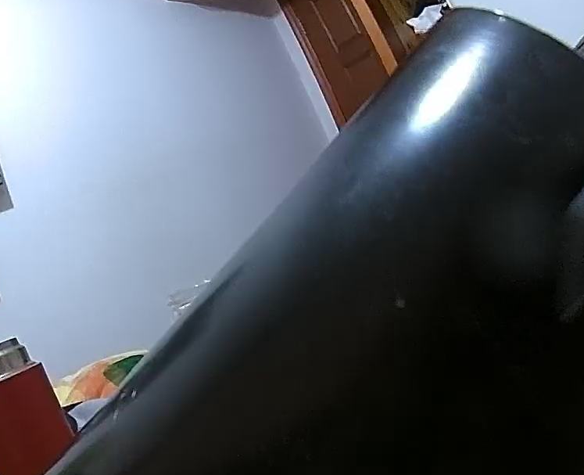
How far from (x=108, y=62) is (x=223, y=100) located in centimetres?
59.0

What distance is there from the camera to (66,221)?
1.739m

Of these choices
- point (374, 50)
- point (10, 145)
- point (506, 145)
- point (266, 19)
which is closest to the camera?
point (506, 145)

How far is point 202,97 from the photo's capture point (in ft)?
7.347

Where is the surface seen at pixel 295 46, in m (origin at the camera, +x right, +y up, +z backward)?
(0.066, 1.103, -2.641)

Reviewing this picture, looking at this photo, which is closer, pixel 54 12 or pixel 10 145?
pixel 10 145

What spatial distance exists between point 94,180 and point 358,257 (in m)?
1.976

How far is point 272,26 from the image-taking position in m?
2.640

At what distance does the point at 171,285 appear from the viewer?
1954 millimetres

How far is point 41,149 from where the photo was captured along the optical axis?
1726 mm

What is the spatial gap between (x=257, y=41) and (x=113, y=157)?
1.148 m

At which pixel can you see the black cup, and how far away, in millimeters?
(338,398), 49 millimeters

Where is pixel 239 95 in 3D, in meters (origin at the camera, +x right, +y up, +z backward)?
(-0.240, 0.723, -2.372)

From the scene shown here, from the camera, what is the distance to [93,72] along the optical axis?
1.927 meters

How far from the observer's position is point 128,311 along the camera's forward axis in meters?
1.822

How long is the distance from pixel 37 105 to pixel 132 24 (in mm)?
664

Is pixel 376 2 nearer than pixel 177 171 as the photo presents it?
Yes

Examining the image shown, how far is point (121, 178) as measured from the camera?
6.266 feet
